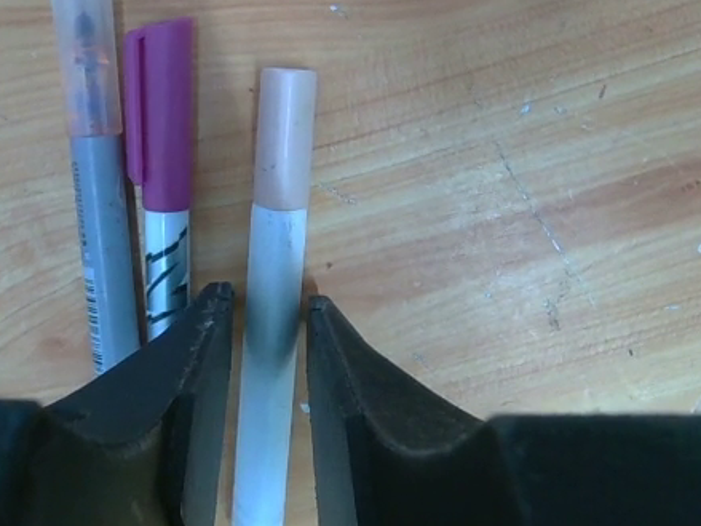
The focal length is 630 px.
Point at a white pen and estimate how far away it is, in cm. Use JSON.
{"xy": [286, 109], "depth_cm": 13.5}
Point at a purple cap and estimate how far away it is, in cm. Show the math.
Position in the image: (158, 48)
Opposite edges: (158, 23), (158, 210)
Size in pixels = 210 − 23 = 187 px
Actual size ≈ 4.0 cm
Depth = focal length × actual size ÷ size in pixels = 630 × 4.0 ÷ 187 = 13.5 cm
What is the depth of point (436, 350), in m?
0.15
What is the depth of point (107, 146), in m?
0.14
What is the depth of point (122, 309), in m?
0.14
